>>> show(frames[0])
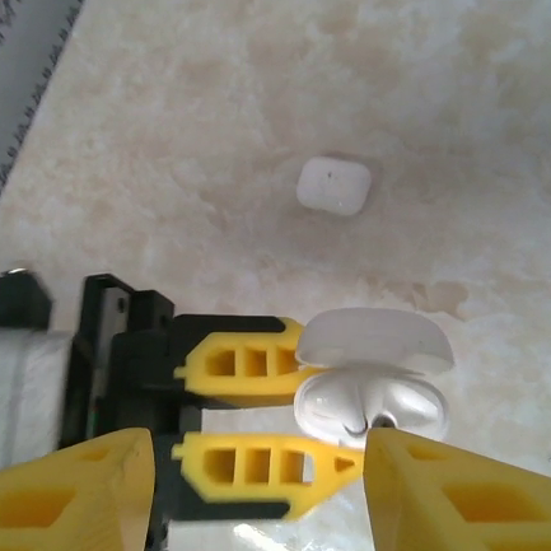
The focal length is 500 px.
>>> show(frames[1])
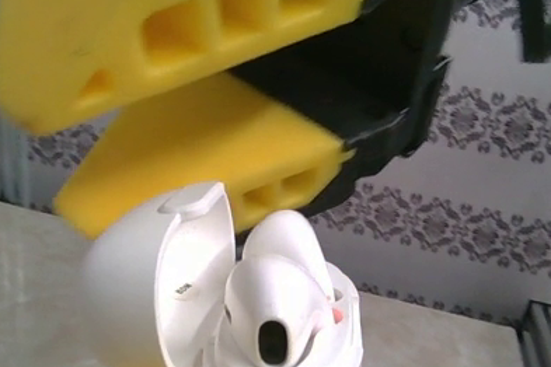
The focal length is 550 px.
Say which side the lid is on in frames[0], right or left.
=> Right.
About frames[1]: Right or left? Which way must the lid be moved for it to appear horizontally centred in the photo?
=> Right.
